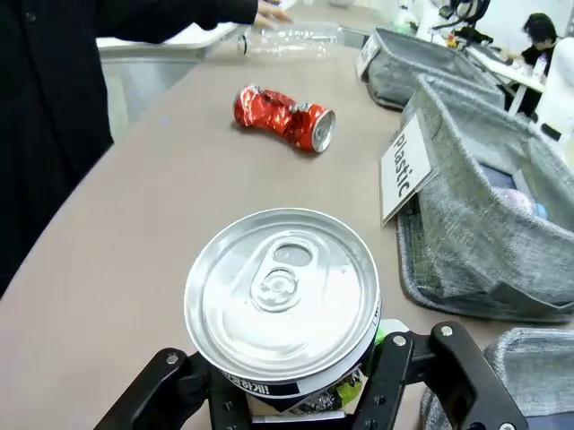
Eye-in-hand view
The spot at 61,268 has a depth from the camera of 23.7 centimeters.
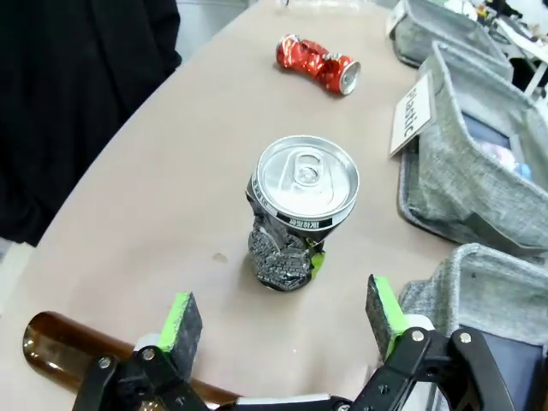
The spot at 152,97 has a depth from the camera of 39.3 centimeters.
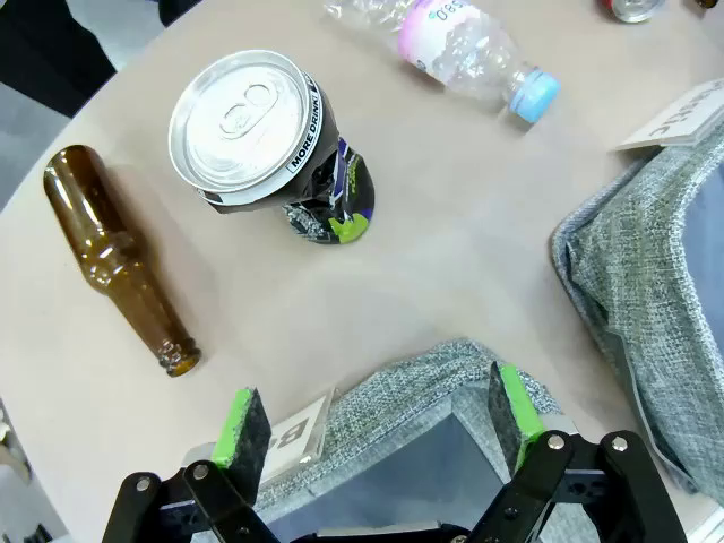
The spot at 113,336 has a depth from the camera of 27.1 centimeters.
